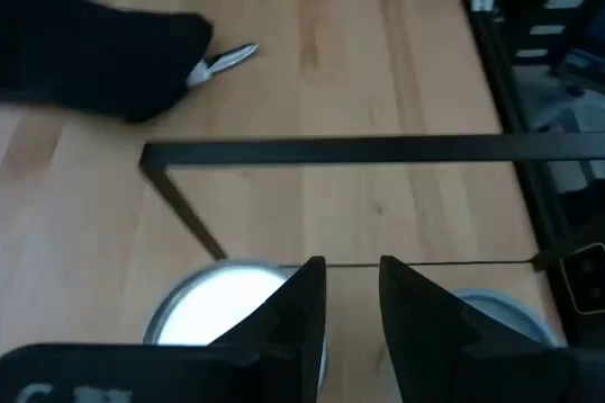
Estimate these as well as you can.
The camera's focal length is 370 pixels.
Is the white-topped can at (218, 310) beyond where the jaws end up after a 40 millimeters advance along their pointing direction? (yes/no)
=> No
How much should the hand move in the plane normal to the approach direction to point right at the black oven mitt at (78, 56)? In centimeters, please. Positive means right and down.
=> (-25.4, -7.3)
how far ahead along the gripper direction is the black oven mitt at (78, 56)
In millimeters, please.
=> 299
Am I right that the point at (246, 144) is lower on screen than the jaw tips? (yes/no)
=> No
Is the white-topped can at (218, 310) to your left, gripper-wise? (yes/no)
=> Yes
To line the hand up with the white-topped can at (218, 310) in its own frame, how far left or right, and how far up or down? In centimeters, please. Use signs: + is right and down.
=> (-4.7, 2.8)
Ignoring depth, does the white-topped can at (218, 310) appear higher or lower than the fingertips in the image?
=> Lower
